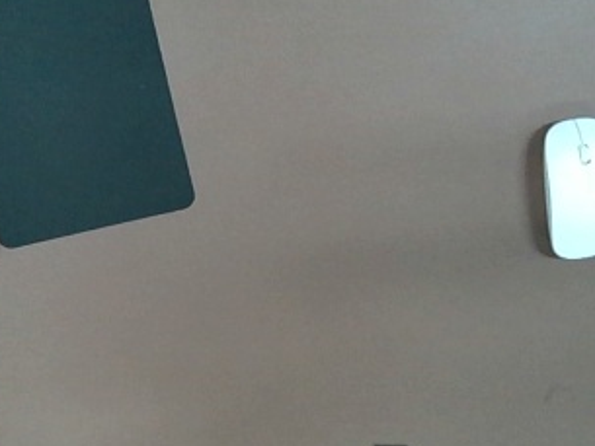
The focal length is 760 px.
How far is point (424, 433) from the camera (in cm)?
64.0
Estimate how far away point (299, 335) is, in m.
0.626
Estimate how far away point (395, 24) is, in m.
0.586
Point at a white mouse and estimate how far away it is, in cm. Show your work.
Location: (582, 147)
Opposite edges: (584, 117), (584, 258)
Span in pixels = 258 - 117 = 141 px
True span ≈ 11.2 cm
Distance from the camera = focal length × true span / span in pixels = 760 × 11.2 / 141 = 60.4 cm
